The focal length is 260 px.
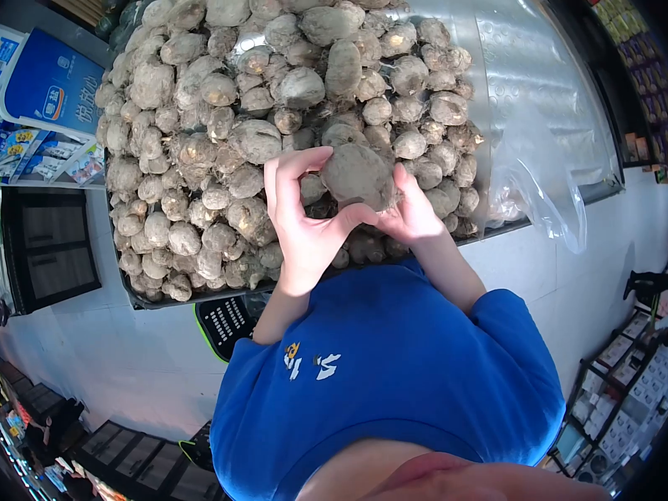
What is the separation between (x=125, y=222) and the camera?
347mm

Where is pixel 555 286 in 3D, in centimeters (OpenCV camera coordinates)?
(172.0, 30.0, 140.5)

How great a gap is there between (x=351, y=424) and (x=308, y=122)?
0.373 metres

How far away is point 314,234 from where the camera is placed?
21.0 centimetres

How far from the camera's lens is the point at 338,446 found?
16.2cm

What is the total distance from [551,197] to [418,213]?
1.294ft

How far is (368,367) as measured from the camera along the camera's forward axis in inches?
8.79

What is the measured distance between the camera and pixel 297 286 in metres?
0.257

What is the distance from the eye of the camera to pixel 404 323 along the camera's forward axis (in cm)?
26.1

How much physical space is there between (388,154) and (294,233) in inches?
8.48

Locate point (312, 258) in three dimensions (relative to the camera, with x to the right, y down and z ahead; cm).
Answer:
(-1.9, 0.7, 22.9)

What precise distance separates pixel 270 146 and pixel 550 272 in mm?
2031

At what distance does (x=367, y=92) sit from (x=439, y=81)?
114 mm

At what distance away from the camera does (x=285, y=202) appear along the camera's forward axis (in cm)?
18.5

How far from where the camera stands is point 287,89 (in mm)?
265

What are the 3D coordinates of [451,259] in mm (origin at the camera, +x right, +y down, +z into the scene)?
(146, 12, 294)

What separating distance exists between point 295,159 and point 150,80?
28.8 cm

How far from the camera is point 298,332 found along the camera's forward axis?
284 mm
